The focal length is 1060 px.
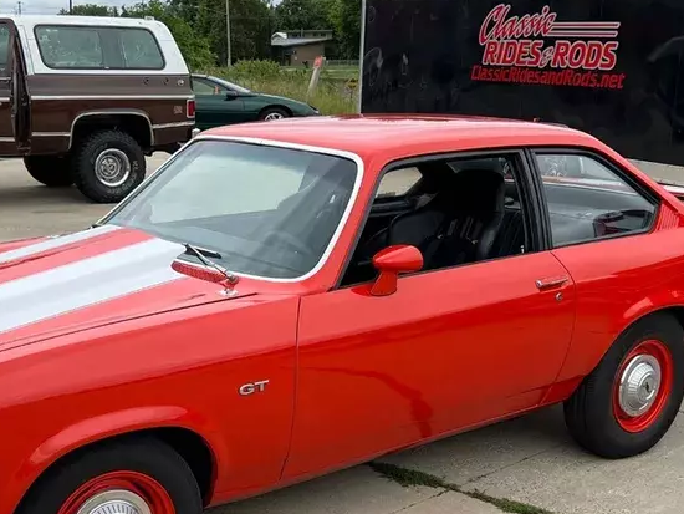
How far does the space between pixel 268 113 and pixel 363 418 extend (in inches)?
680

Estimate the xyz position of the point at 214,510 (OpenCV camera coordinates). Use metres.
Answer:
(-0.51, 1.01, 4.13)

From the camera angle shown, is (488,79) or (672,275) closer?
(672,275)

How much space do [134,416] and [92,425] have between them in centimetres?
14

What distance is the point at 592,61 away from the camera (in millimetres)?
12861

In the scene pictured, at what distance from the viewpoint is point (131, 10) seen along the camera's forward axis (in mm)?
65381

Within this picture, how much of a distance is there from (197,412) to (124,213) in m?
1.45

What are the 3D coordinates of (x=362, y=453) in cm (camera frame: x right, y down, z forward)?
(7, 72, 388)

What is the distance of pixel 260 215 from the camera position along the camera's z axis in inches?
160

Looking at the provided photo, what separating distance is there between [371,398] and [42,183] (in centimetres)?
1153

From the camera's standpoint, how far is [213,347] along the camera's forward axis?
10.8 feet

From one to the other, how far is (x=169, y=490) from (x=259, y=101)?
1760cm

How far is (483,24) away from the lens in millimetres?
14052

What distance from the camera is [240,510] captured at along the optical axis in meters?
4.17

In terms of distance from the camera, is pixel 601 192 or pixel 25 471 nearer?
pixel 25 471

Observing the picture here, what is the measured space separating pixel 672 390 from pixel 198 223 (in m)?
2.36

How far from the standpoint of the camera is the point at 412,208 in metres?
4.35

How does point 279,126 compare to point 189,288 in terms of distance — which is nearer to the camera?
point 189,288

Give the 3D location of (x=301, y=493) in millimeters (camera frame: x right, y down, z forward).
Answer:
(-168, 980, 4355)

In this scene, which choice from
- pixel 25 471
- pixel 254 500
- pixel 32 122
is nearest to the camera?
pixel 25 471

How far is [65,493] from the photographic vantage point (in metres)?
3.02

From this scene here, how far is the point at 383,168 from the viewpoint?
3955 mm

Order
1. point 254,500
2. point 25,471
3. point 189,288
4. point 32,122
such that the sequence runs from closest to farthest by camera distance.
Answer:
point 25,471 → point 189,288 → point 254,500 → point 32,122
